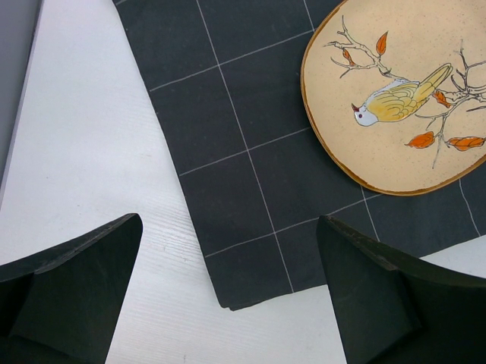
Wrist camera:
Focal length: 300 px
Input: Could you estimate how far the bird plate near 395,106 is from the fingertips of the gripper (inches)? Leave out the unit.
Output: 8.9
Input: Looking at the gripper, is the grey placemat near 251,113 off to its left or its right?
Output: right
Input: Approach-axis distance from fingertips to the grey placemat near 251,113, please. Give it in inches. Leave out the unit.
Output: 6.3
